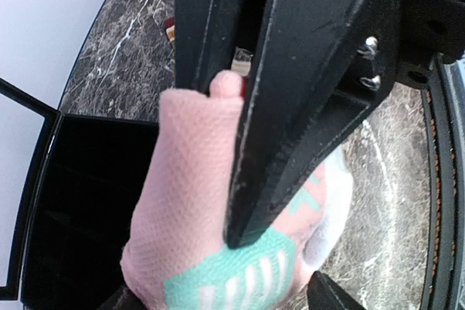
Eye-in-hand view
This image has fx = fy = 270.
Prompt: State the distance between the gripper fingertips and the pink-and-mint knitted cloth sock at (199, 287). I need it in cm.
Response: 3.1

